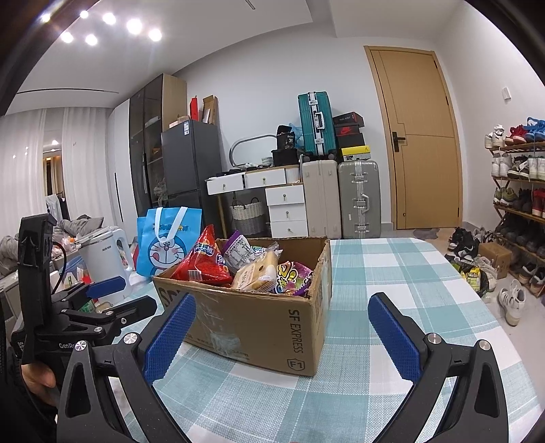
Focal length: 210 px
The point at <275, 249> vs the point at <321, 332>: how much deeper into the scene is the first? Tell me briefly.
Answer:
Estimated 0.2 ft.
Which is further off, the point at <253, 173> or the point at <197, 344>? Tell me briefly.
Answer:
The farther one is the point at <253, 173>.
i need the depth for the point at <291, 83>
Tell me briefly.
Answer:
It's about 7.6 ft away.
